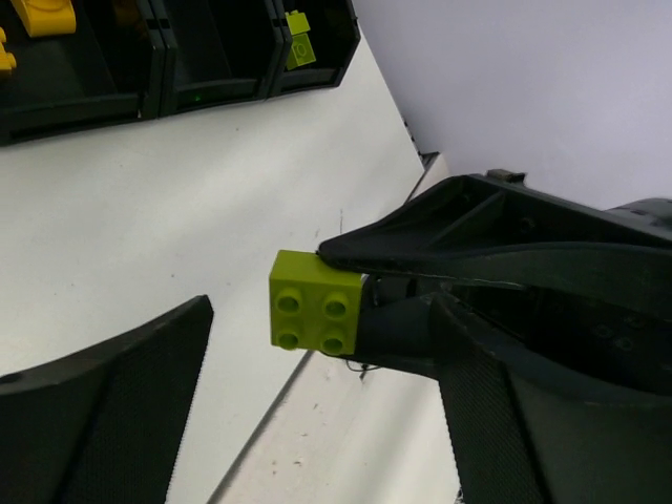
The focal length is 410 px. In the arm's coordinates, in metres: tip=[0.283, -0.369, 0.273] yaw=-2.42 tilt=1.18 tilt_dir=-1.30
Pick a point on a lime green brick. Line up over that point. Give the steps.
Lime green brick: at (316, 298)
Going straight down, the gripper lands at: (318, 303)
Error right in the picture: about -0.008 m
Error up in the picture: about 0.002 m
Picture right, in the arm's axes = (cos(yaw), sin(yaw)) = (cos(-2.42), sin(-2.42)) = (-0.751, -0.661)
Picture up, in the arm's axes = (-sin(yaw), cos(yaw)) = (0.661, -0.751)
Move = error right * picture right + error up * picture up = -0.008 * (-0.751, -0.661) + 0.002 * (0.661, -0.751) = (0.007, 0.004) m
New position = tip + move = (0.283, -0.369) + (0.007, 0.004) = (0.290, -0.365) m
Distance to move = sqrt(0.007^2 + 0.004^2) = 0.008 m
Lined up before moving (within 0.02 m)? 0.008 < 0.02, so yes
